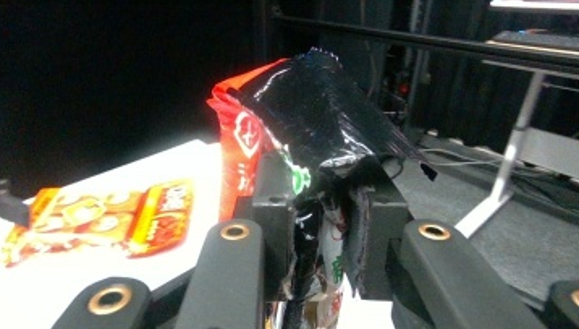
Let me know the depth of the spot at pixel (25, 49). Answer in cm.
101.4 cm
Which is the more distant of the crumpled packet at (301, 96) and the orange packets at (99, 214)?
the orange packets
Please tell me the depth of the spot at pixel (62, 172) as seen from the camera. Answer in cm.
121.0 cm
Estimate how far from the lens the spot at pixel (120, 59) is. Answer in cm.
122.2 cm
